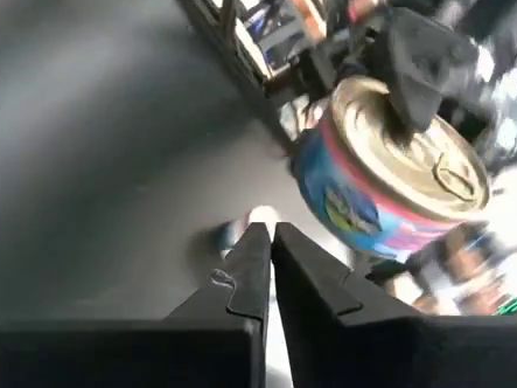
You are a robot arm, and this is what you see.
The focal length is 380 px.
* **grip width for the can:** 75 mm
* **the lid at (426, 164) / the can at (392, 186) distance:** 38 mm
